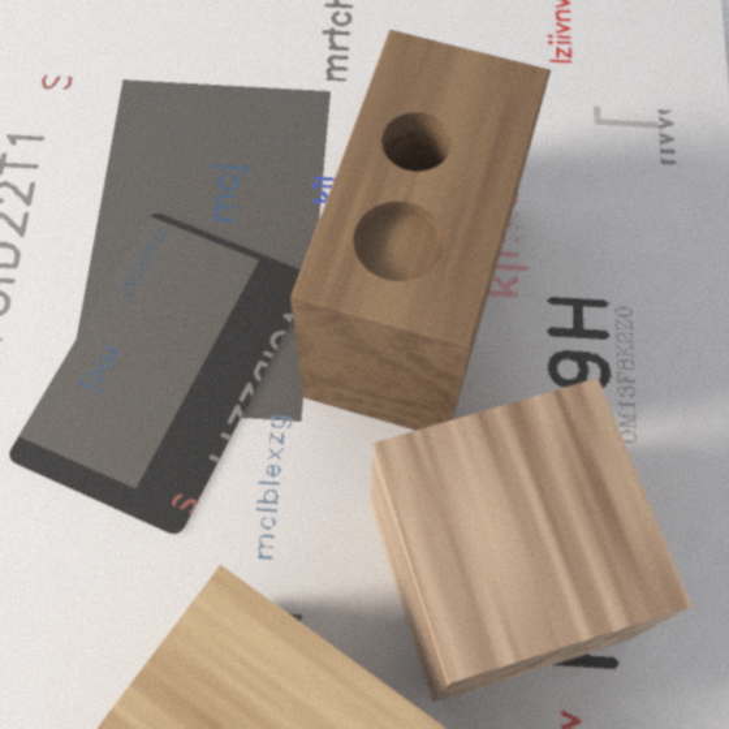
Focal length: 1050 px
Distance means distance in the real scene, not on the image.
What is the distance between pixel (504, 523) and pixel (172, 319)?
12.5 centimeters

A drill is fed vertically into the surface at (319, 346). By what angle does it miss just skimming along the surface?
0 deg

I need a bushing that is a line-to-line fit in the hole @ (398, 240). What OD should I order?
2.1 centimeters

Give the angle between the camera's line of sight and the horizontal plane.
68 deg

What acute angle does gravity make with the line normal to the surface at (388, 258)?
0 deg

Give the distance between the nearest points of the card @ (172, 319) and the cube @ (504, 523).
4.3 centimeters

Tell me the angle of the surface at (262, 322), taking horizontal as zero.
0 deg

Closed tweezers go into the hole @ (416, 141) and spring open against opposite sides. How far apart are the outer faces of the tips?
1.7 centimeters

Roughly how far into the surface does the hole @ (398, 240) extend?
0.5 centimeters

